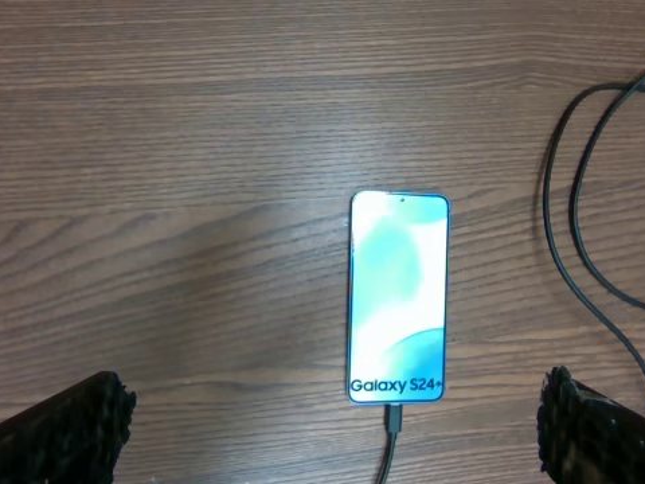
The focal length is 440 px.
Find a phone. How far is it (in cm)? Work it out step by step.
Location: (399, 221)
Endpoints: (395, 403), (400, 193)
Size in pixels = √((400 − 395)² + (403 − 193)²) = 210 px
Actual size ≈ 15.8 cm
Distance from the camera = focal length × actual size / size in pixels = 440 × 15.8 / 210 = 33.1 cm
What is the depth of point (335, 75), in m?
0.329
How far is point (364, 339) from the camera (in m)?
0.326
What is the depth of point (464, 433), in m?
0.346
